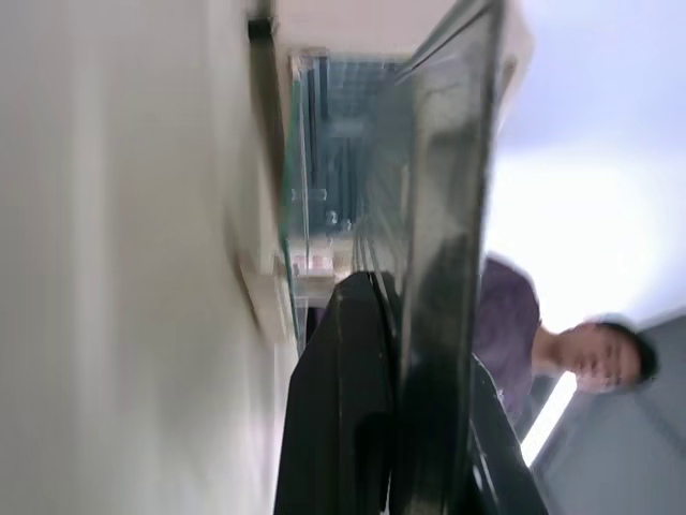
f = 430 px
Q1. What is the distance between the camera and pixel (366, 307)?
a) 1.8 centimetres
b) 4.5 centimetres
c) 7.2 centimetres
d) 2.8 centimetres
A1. c) 7.2 centimetres

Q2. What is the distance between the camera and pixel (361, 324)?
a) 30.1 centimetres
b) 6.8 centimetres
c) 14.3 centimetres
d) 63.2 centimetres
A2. b) 6.8 centimetres

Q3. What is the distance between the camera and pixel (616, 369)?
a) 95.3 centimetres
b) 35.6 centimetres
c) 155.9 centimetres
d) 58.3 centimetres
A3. a) 95.3 centimetres

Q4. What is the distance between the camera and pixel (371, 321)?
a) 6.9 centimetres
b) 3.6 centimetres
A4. a) 6.9 centimetres

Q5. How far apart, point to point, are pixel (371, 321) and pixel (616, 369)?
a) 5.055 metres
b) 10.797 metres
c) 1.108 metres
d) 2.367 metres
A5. c) 1.108 metres

